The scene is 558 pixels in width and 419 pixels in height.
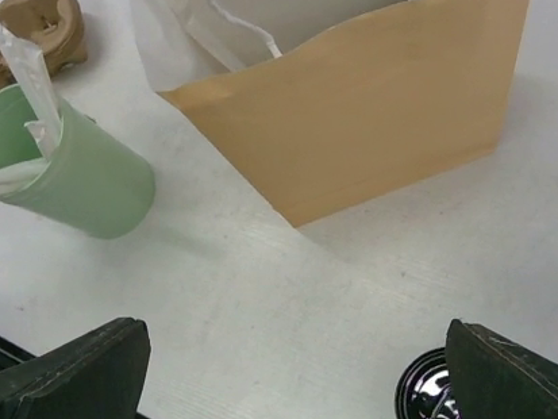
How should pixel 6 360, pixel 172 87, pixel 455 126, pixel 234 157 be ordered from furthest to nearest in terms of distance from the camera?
1. pixel 6 360
2. pixel 455 126
3. pixel 234 157
4. pixel 172 87

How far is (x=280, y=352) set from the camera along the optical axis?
0.503 metres

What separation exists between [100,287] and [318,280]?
24.0cm

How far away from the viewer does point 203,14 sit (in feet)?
1.258

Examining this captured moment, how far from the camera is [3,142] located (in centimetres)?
51.1

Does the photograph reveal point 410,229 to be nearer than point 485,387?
No

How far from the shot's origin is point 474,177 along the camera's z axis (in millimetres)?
498

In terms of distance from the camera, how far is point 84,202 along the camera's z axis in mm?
508

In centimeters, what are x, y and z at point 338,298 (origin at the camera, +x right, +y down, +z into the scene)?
(5.7, 8.4, 50.2)

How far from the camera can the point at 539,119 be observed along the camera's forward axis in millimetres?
496

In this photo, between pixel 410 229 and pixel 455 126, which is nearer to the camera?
pixel 455 126

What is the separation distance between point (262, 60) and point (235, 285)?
222 mm

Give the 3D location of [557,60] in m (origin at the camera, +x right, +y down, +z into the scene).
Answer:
(0.269, -0.144, 0.507)

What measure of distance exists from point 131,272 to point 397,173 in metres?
0.298

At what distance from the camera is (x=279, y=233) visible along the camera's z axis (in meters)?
0.537

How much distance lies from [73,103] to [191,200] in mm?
214

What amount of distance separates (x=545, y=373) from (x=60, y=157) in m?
0.435

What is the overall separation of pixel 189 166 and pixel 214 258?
0.109 metres

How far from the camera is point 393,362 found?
47.2 centimetres

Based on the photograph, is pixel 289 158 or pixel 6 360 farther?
pixel 6 360

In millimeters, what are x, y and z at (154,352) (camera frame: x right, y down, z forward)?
(-126, 145, 540)

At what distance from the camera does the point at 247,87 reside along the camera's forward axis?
293 mm

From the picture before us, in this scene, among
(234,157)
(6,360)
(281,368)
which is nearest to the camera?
(234,157)
